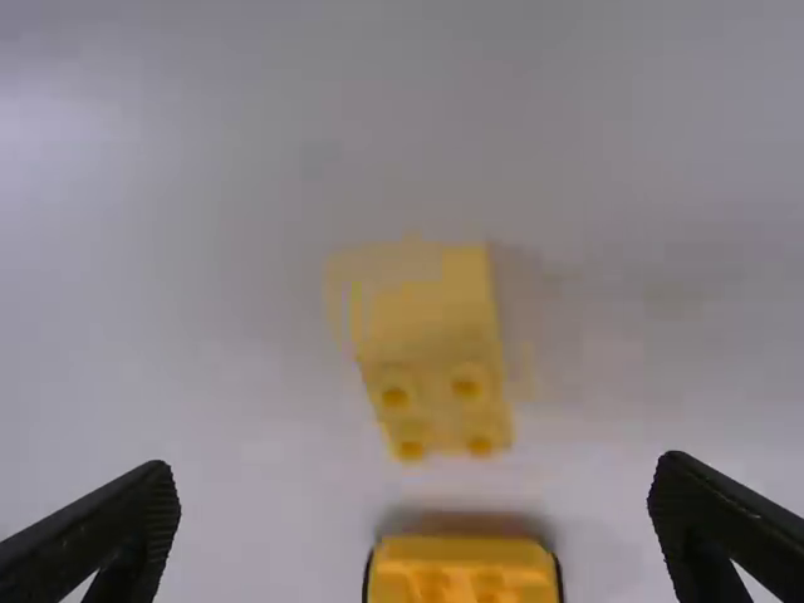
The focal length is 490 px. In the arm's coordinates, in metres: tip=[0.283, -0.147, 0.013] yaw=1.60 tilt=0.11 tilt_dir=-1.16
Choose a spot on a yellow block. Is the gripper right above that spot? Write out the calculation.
Yellow block: at (432, 352)
Where the gripper would land: (424, 411)
Gap right in the picture ≈ 0.002 m
Gap up in the picture ≈ 0.016 m
Picture right, in the arm's axes = (cos(yaw), sin(yaw)) = (cos(1.60), sin(1.60)) = (-0.029, 1.000)
Picture up, in the arm's axes = (-sin(yaw), cos(yaw)) = (-1.000, -0.029)
Move = gap right · picture right + gap up · picture up = 0.002 · (-0.029, 1.000) + 0.016 · (-1.000, -0.029) = (-0.016, 0.002) m
Target = tip + move = (0.283, -0.147) + (-0.016, 0.002) = (0.267, -0.145) m
Length of the move = √((-0.016)² + 0.002²) = 0.016 m
Lined up (within 0.02 m)? 0.016 < 0.02, so yes
